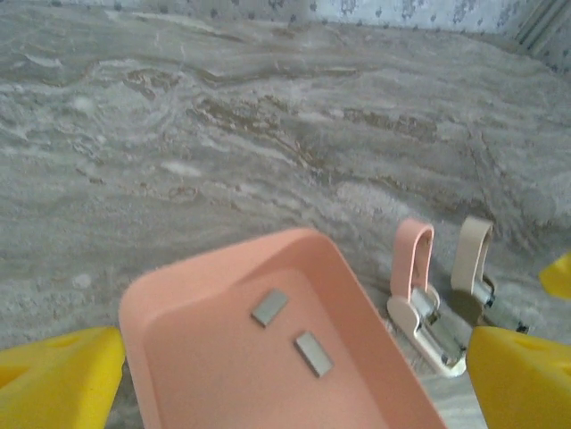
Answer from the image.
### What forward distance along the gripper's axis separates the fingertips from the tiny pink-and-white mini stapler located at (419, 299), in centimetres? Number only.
12.8

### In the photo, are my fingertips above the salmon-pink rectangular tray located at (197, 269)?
no

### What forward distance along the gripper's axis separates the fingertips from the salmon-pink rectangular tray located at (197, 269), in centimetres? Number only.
10.1

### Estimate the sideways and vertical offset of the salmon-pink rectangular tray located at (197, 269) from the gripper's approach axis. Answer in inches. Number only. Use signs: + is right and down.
-2.2, 1.8

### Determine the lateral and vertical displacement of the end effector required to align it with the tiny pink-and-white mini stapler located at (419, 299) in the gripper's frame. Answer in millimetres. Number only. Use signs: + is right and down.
89, 88

